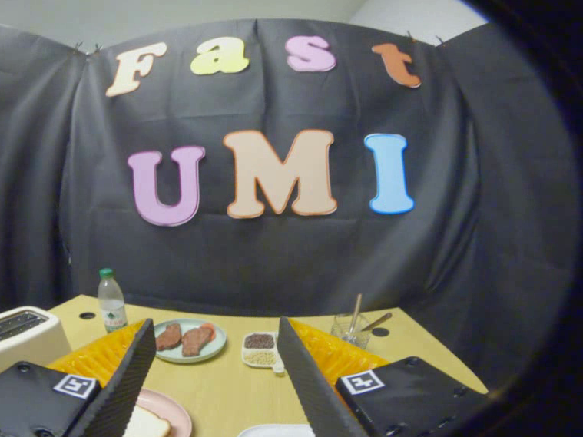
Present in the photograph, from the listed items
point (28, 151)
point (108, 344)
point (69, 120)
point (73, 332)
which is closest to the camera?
point (108, 344)

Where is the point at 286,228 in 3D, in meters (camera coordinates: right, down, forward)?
(-0.014, 0.038, 0.845)

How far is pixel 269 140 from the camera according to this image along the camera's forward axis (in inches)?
32.48

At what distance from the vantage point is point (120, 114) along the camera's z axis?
76.8 cm

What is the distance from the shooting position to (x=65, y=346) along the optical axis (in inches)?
9.97

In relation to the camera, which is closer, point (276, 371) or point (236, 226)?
point (276, 371)

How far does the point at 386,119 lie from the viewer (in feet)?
2.83

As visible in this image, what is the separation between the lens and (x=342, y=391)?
0.233ft

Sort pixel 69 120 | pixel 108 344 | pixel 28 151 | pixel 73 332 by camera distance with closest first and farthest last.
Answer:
pixel 108 344 < pixel 73 332 < pixel 28 151 < pixel 69 120

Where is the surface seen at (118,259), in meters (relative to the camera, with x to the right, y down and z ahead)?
(-0.642, 0.184, 0.778)

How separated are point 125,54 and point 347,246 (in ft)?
4.49

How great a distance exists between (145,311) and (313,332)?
773 mm

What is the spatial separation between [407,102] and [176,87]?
942mm

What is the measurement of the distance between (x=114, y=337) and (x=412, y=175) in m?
0.98

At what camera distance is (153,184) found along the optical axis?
80.5 centimetres

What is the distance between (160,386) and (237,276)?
533 millimetres

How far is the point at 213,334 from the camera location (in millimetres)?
571

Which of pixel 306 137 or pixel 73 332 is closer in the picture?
pixel 73 332

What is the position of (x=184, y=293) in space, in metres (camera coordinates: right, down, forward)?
(-0.379, 0.322, 0.826)

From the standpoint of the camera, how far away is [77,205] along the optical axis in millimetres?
724

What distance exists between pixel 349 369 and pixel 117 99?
119.5 centimetres

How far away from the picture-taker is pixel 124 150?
0.78m
